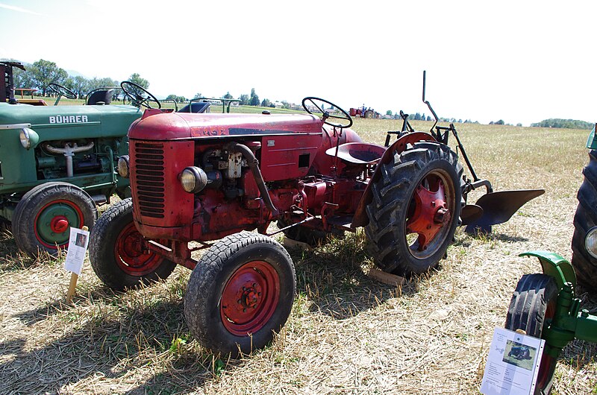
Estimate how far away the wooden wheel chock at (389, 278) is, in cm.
415.6
